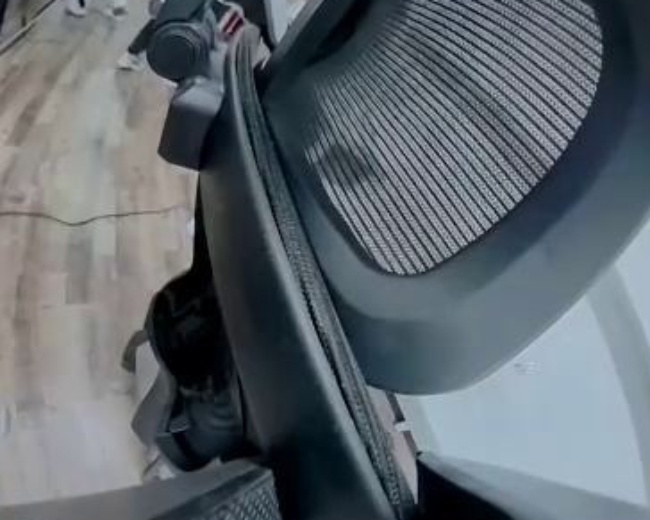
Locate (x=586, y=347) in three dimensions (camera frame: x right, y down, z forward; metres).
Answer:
(1.222, 0.348, 0.877)

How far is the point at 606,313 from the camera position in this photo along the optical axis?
84.9 centimetres

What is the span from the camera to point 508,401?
104.3 cm

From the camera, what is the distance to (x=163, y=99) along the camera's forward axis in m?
1.760

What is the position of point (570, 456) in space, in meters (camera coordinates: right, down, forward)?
(1.227, 0.920, 0.781)

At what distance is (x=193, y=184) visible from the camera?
1525mm

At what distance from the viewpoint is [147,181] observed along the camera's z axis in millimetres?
1305

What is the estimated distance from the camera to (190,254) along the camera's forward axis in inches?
49.37

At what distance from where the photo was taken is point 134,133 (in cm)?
141.1

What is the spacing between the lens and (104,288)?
889mm

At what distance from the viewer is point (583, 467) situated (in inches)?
28.56

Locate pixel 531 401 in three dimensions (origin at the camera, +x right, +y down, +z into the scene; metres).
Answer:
(1.021, 0.657, 0.977)
